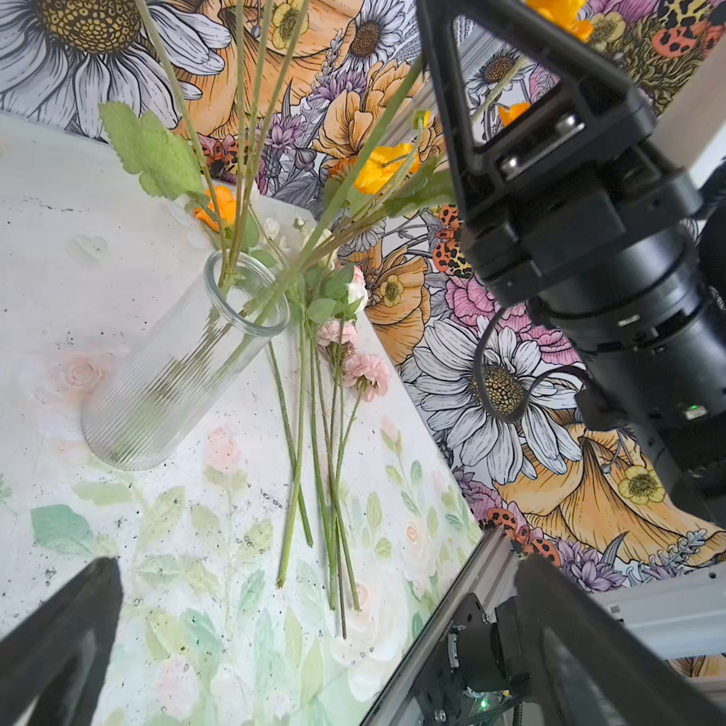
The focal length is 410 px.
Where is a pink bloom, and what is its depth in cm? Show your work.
Position in the image: (365, 369)
Opposite edges: (344, 372), (388, 382)
Apparent size = √((388 − 344)² + (382 − 372)²) = 45 px
Actual size ≈ 7.1 cm
Depth = focal length × actual size ÷ apparent size = 410 × 7.1 ÷ 45 = 64.7 cm
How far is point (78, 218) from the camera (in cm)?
46.4
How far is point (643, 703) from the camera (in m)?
0.06
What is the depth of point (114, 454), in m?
0.34
